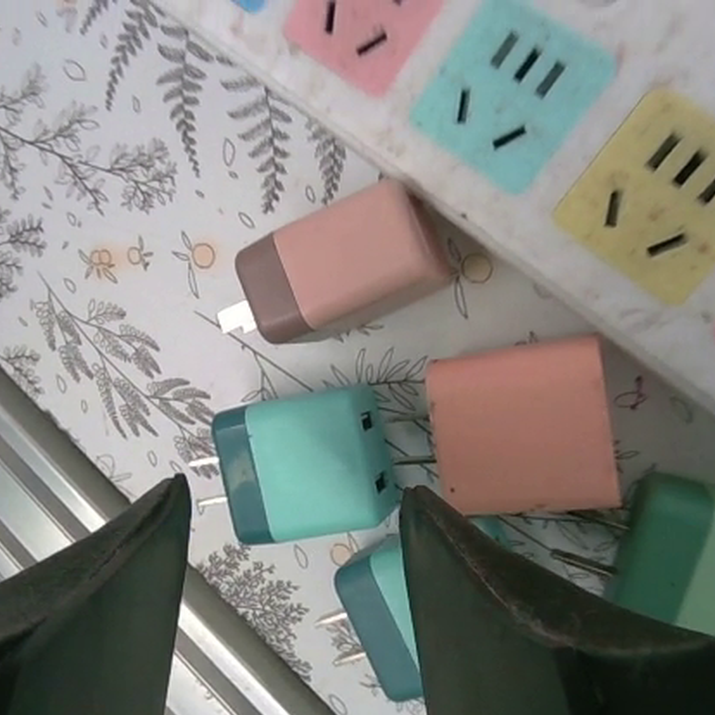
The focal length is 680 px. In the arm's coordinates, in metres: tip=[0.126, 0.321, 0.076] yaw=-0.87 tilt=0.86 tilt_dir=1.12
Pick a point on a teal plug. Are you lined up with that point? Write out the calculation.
Teal plug: at (308, 463)
Where the gripper would land, going straight down: (357, 469)
Offset right in the picture: about -0.014 m
Offset up in the picture: about 0.001 m
Picture right, in the arm's axes = (cos(yaw), sin(yaw)) = (cos(-0.87), sin(-0.87)) = (0.645, -0.764)
Picture up, in the arm's axes = (-sin(yaw), cos(yaw)) = (0.764, 0.645)
Move = offset right * picture right + offset up * picture up = -0.014 * (0.645, -0.764) + 0.001 * (0.764, 0.645) = (-0.008, 0.011) m
New position = tip + move = (0.126, 0.321) + (-0.008, 0.011) = (0.118, 0.332) m
Distance to move = sqrt((-0.008)^2 + 0.011^2) = 0.014 m
Lined up (within 0.02 m)? 0.014 < 0.02, so yes
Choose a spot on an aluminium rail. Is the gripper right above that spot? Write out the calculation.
Aluminium rail: at (71, 463)
Where the gripper would land, going straight down: (357, 469)
Offset right in the picture: about -0.125 m
Offset up in the picture: about -0.013 m
Picture right, in the arm's axes = (cos(yaw), sin(yaw)) = (cos(-0.87), sin(-0.87)) = (0.645, -0.764)
Picture up, in the arm's axes = (-sin(yaw), cos(yaw)) = (0.764, 0.645)
Move = offset right * picture right + offset up * picture up = -0.125 * (0.645, -0.764) + (-0.013) * (0.764, 0.645) = (-0.091, 0.087) m
New position = tip + move = (0.126, 0.321) + (-0.091, 0.087) = (0.035, 0.408) m
Distance to move = sqrt((-0.091)^2 + 0.087^2) = 0.126 m
Lined up (within 0.02 m)? 0.126 >= 0.02, so no
